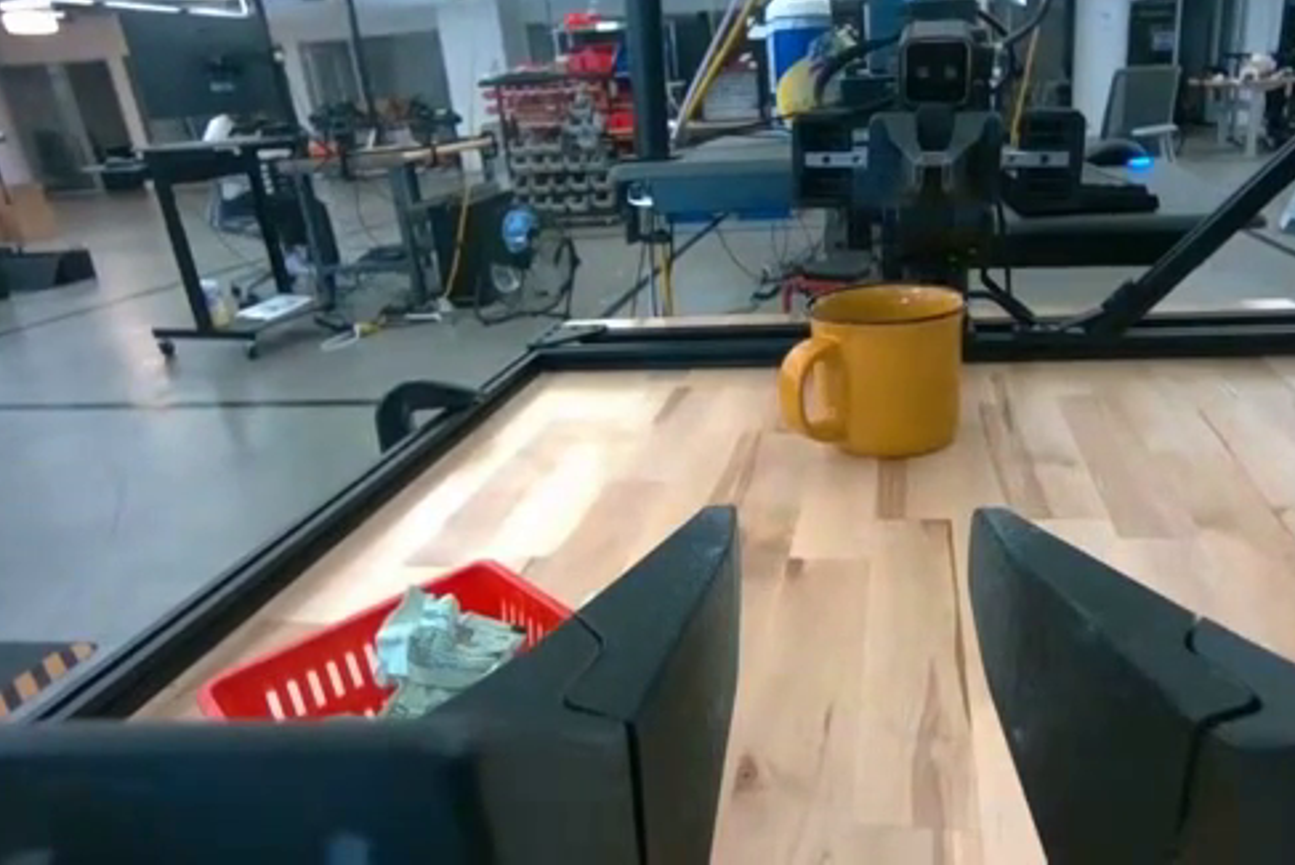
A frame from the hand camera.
[request] Is the yellow mug too big across to fit between gripper fingers set to 20 cm? Answer yes or no.
[reply] no
[request] Thinking about the red basket at x=307, y=680, would the yellow mug need to go farther away from the camera or closer to the camera to end up in the same spot?
[reply] closer
[request] In the image, to move the red basket at x=307, y=680 to the yellow mug, is the direction down or up?
[reply] up
[request] What horizontal direction, left or right, takes the yellow mug to the red basket at x=307, y=680 in this picture?
[reply] left
